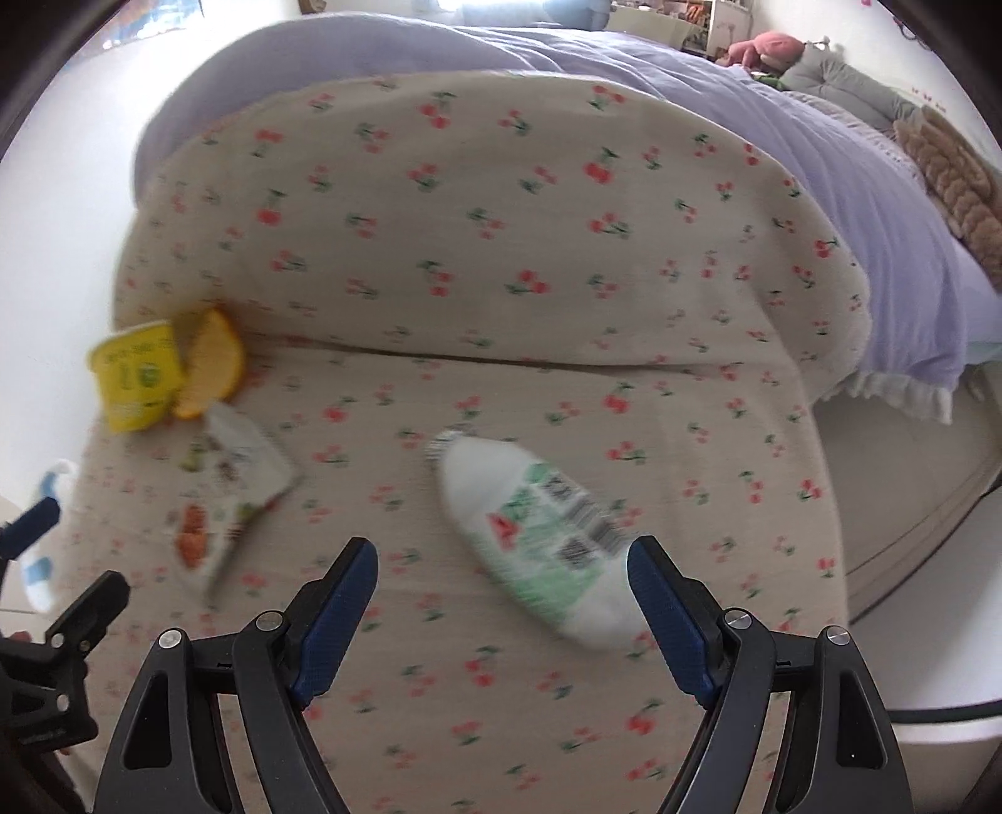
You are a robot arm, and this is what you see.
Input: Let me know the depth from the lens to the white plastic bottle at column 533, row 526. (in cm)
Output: 14.8 cm
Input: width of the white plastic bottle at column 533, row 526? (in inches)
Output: 2.0 in
